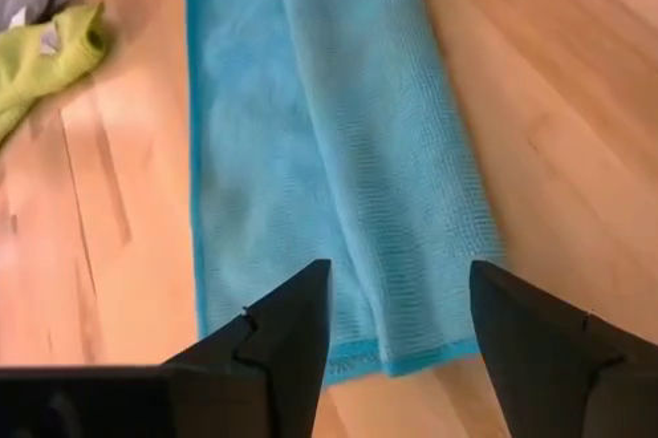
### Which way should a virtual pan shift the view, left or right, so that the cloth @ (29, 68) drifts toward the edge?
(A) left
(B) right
B

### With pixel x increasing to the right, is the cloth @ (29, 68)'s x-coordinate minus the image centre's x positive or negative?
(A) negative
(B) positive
A

